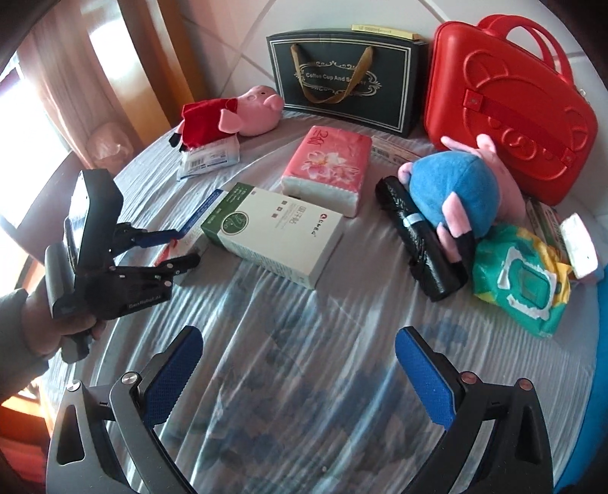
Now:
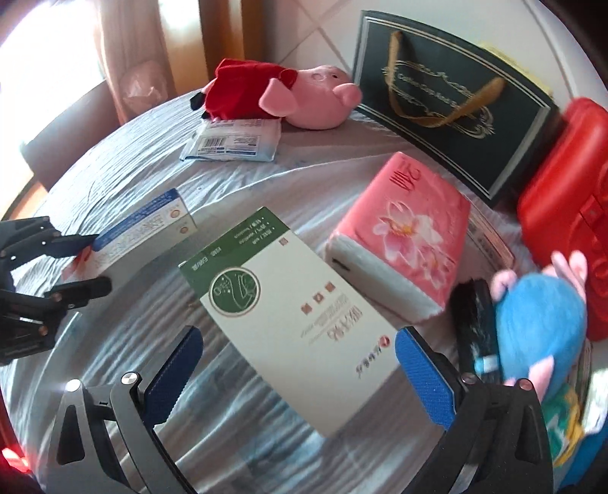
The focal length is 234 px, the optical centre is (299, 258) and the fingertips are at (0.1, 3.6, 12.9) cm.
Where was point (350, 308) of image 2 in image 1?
[298, 207]
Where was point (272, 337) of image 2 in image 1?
[260, 234]
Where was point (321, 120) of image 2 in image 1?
[263, 126]
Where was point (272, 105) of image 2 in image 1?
[227, 126]
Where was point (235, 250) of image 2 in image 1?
[229, 206]
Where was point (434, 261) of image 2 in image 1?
[341, 171]
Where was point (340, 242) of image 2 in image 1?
[286, 181]
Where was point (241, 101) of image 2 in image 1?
[206, 130]
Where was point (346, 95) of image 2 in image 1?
[273, 104]
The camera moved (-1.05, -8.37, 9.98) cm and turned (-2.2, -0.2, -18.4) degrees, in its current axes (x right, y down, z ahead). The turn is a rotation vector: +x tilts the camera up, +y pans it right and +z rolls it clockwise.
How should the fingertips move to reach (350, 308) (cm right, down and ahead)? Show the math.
Same point in image 1: (298, 207)
Lens distortion: small
Without the rotation = (298, 207) rotated by (2.2, 0.2, 18.4) degrees = (317, 200)
Parallax in y = 200 - 308 = -108 px
Pixels from centre = 200 - 258 = -58 px
Depth = (focal length × move down - pixels from centre × move ahead) / parallax = (234 × (-8.37) - (-58) × 9.98) / (-108) = (-1958.58 - (-578.84)) / (-108) = -1379.74 / (-108) = 12.8 cm
Right of the camera = (x - centre x) × depth / focal length = (350 - 299) × 12.8 / 234 = 2.8 cm
Down from the camera = (y - centre y) × depth / focal length = (308 - 258) × 12.8 / 234 = 2.7 cm
From the fingertips = (right, down, depth) - fingertips = (2.8, 2.7, 12.8) - (0.1, 3.6, 12.9) = (2.7, -0.9, -0.1) cm
Between the fingers? maybe
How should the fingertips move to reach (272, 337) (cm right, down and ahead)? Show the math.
Same point in image 1: (260, 234)
Lens distortion: small
Without the rotation = (260, 234) rotated by (2.2, 0.2, 18.4) degrees = (272, 214)
Parallax in y = 214 - 337 = -123 px
Pixels from centre = 214 - 258 = -44 px
Depth = (focal length × move down - pixels from centre × move ahead) / parallax = (234 × (-8.37) - (-44) × 9.98) / (-123) = (-1958.58 - (-439.12)) / (-123) = -1519.46 / (-123) = 12.4 cm
Right of the camera ≈ -1.5 cm
Down from the camera ≈ 4.4 cm
From the fingertips = (right, down, depth) - fingertips = (-1.5, 4.4, 12.4) - (0.1, 3.6, 12.9) = (-1.6, 0.8, -0.5) cm
Between the fingers? yes
